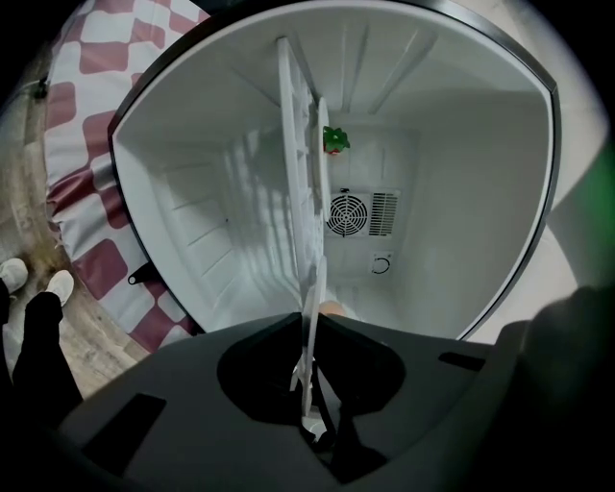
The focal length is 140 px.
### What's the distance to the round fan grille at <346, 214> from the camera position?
262 mm.

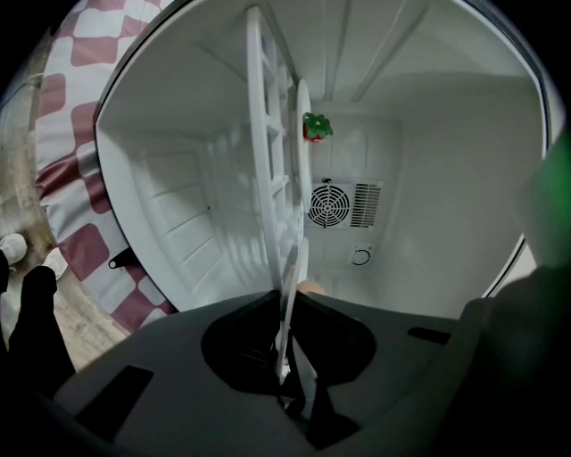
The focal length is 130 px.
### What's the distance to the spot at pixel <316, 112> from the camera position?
177 mm.

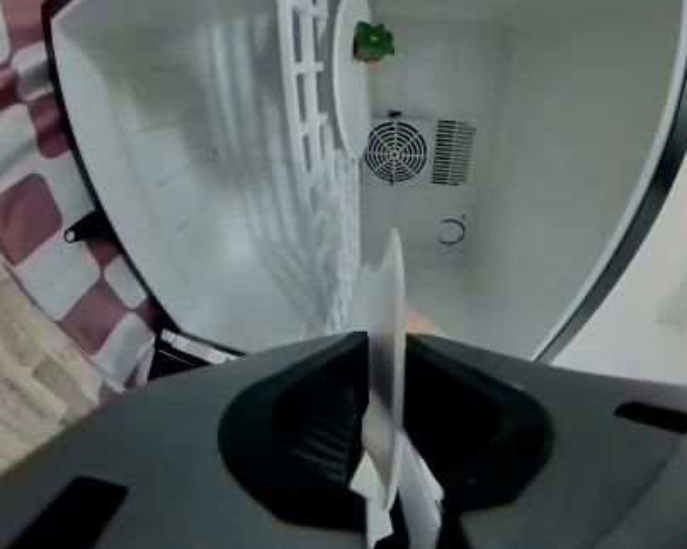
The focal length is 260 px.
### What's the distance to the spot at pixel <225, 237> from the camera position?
386 mm.

